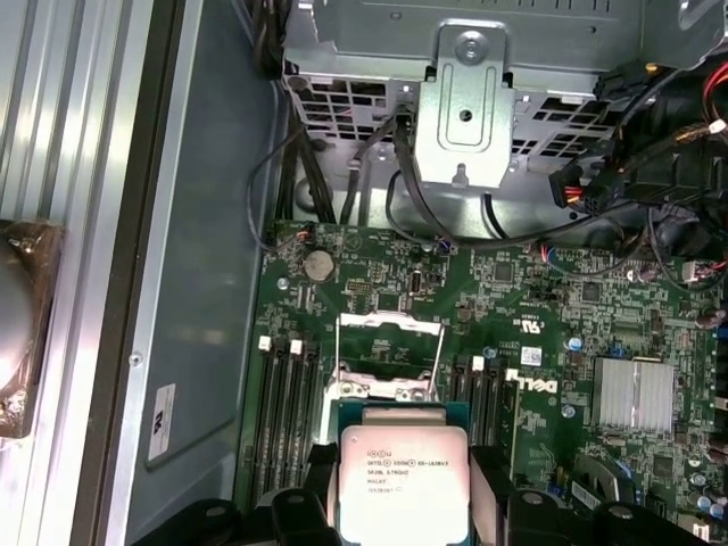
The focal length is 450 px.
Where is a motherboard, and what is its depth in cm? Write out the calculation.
Location: (582, 372)
Endpoints: (249, 363), (713, 396)
Size in the image = sqrt((713 - 249)^2 + (396 - 363)^2) = 465 px
True size ≈ 30.2 cm
Depth = focal length * true size / size in the image = 450 * 30.2 / 465 = 29.2 cm
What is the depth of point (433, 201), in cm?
31.9
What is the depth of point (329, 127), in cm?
30.3
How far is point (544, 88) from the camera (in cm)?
22.9
